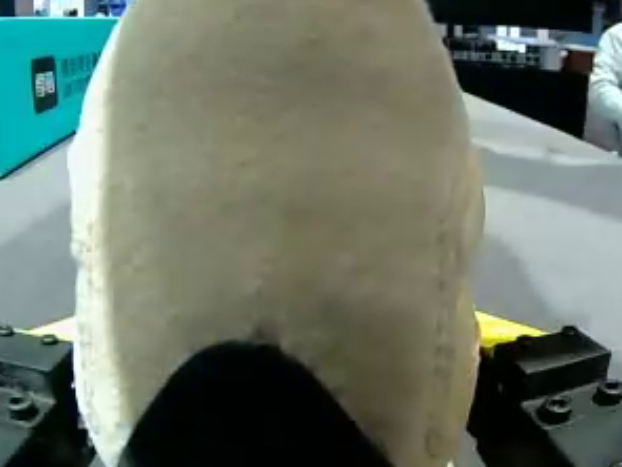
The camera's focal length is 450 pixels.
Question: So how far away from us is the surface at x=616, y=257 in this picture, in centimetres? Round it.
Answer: 21 cm.

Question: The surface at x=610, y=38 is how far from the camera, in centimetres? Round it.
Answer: 128 cm.

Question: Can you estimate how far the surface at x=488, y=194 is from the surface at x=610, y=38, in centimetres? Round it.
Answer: 154 cm.

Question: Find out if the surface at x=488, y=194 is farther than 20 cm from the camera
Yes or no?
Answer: Yes.

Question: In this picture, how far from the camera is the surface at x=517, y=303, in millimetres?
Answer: 185 mm.

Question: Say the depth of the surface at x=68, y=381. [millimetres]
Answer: 69 mm.

